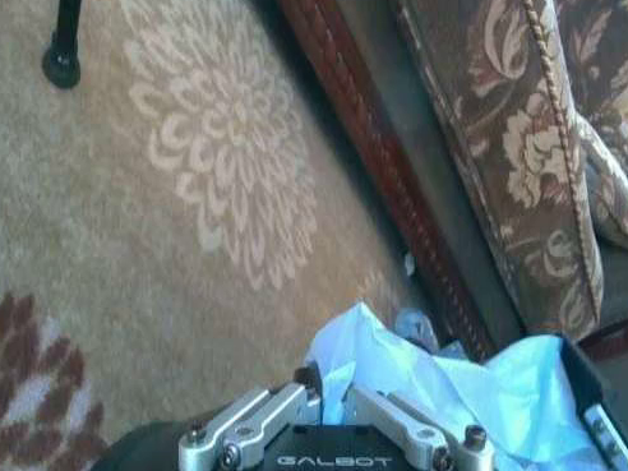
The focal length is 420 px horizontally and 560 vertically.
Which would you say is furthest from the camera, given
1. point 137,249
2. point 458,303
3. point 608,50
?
point 608,50

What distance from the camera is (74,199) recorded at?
0.388m

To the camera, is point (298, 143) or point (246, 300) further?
point (298, 143)

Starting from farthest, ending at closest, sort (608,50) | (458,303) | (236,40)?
(608,50) → (458,303) → (236,40)

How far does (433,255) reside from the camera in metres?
1.072

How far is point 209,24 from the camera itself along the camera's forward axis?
0.667 meters

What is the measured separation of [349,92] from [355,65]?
0.041 metres

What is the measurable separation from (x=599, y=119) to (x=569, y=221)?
2.787 feet

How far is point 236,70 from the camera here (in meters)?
0.700

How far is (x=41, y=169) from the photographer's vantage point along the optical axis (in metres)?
0.367

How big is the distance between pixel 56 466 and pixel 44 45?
0.974 feet

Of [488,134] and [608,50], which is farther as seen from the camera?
[608,50]

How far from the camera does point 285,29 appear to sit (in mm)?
921

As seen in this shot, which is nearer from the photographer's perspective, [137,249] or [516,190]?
[137,249]

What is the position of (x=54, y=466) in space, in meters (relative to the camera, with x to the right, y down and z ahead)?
(-0.201, 0.134, 0.311)

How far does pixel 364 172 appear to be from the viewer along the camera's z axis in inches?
44.39

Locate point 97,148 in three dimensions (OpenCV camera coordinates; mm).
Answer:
(-225, -68, 424)

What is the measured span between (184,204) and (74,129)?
0.141 meters

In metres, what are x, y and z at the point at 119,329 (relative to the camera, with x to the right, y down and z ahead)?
(-0.187, 0.068, 0.391)

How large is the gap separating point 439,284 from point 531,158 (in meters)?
0.395

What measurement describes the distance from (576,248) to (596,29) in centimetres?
75.2

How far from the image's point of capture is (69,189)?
1.265 ft

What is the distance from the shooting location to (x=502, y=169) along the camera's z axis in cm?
80.3
